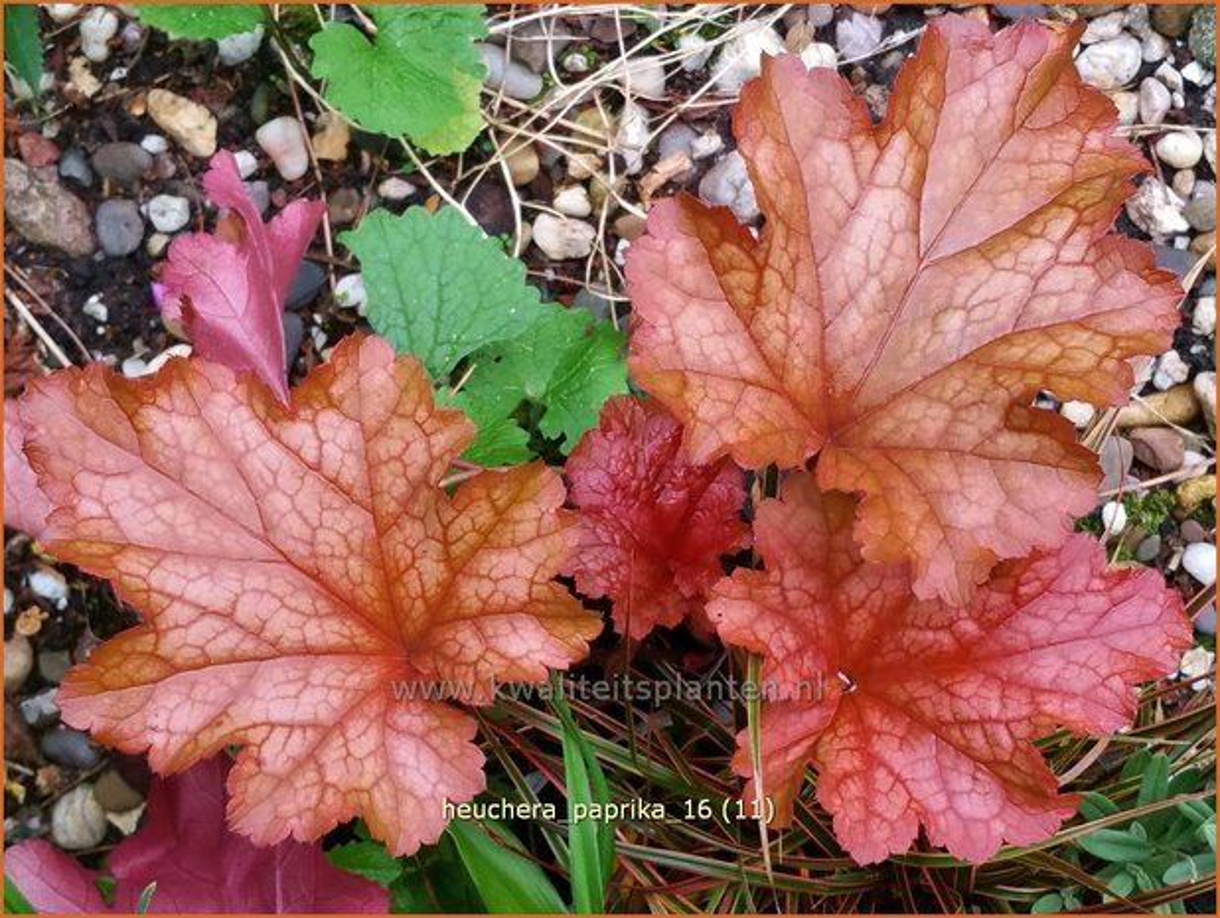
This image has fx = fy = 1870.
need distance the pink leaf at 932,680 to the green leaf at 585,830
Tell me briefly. Looks like 2.7 inches.
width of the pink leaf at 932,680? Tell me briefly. Probably around 3.1 inches.
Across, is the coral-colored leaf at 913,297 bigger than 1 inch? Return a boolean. True
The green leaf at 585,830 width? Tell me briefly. It's about 0.3 inches across.
